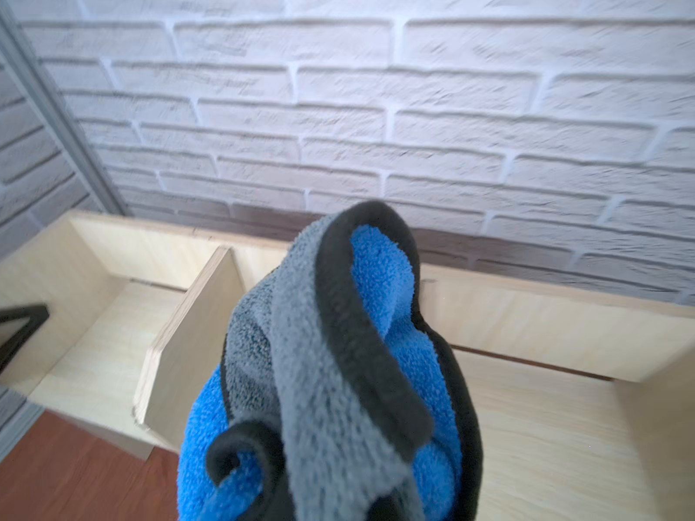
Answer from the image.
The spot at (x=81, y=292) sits 12.9 in from the camera.
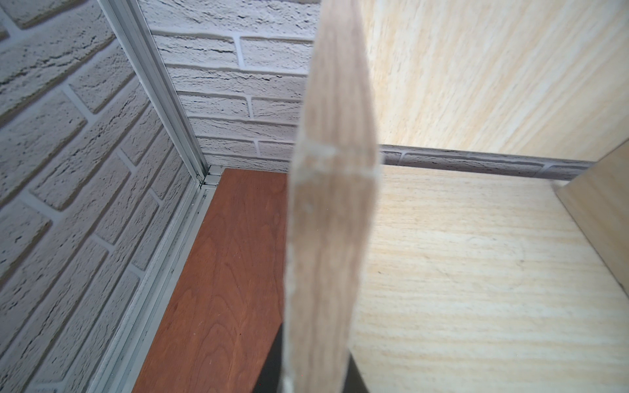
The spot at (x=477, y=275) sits 5.2 in from the camera.
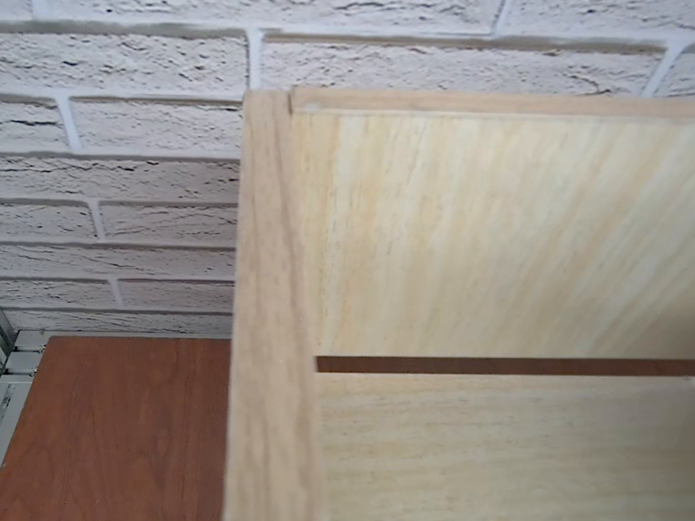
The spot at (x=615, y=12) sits 14.2 in from the camera.
